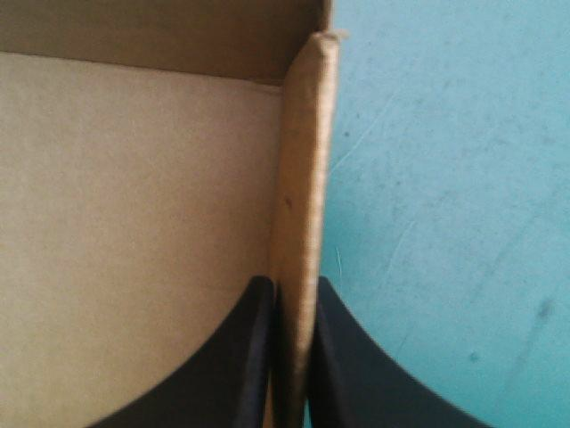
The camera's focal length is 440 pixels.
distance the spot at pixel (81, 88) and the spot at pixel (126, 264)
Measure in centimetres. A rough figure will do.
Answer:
About 7 centimetres apart.
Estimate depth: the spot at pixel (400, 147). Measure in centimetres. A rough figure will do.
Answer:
The depth is 18 centimetres.
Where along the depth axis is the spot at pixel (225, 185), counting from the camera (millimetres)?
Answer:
177 millimetres, roughly.
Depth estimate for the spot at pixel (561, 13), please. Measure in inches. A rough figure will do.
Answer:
Estimated at 7 inches.
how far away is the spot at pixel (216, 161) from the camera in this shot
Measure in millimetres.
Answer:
Roughly 176 millimetres.
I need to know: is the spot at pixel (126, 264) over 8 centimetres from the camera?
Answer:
yes
